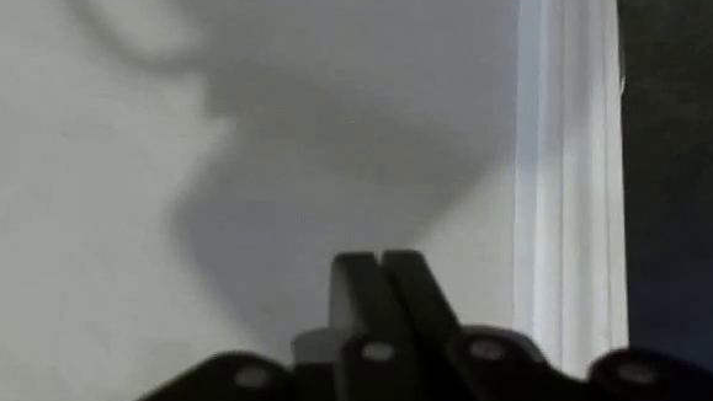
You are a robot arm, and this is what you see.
Find the depth of the spot at (676,156). Answer in a sentence.
Answer: The distance from the camera to the spot at (676,156) is 2.196 metres.
How far does the camera sit from the spot at (127,198)? Answer in a sentence.
Answer: Measured from the camera, the spot at (127,198) is 0.305 metres away.
At what distance from the camera does the spot at (96,37) appear? Answer in a sentence.
Answer: As far as I can tell, the spot at (96,37) is 0.325 metres from the camera.
distance from camera to the spot at (111,35)? Answer in a sentence.
Answer: The image puts the spot at (111,35) at a depth of 0.330 metres.
